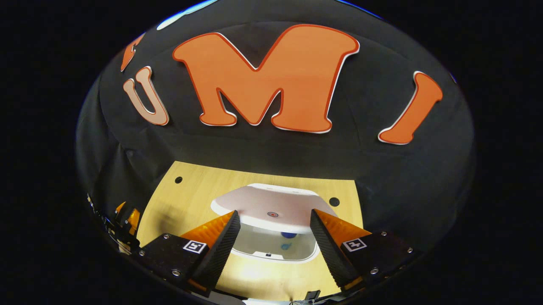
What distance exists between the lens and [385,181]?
18.14 inches

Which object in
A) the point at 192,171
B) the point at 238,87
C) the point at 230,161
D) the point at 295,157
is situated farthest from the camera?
the point at 192,171

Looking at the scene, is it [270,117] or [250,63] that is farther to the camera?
[270,117]

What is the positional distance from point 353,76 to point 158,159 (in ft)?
2.989

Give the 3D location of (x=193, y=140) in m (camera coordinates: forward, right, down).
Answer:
(0.443, -0.294, -0.068)

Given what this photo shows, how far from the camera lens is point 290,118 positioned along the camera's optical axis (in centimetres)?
29.3

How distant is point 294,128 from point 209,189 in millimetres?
500

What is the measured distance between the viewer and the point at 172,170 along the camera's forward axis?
65.1 centimetres

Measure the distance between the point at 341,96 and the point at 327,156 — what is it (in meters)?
0.233

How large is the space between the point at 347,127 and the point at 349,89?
11.4 cm

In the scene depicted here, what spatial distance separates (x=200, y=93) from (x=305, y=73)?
233mm

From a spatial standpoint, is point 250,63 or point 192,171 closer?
point 250,63

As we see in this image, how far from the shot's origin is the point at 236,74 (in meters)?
0.209

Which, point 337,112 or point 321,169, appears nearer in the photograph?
point 337,112

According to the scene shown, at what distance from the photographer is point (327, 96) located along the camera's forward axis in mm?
227

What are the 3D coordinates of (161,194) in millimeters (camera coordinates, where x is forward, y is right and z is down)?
(531, -607, 237)

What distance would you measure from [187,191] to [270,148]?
0.498 meters

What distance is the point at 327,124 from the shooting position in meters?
0.288

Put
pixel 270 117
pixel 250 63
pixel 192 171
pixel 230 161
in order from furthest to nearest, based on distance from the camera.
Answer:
pixel 192 171
pixel 230 161
pixel 270 117
pixel 250 63

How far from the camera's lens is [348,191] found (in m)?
0.545

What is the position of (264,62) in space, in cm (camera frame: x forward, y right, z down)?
(18.5, -1.5, -18.6)

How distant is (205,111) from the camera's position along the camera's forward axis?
11.83 inches

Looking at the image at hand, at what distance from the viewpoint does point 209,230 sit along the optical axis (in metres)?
0.094
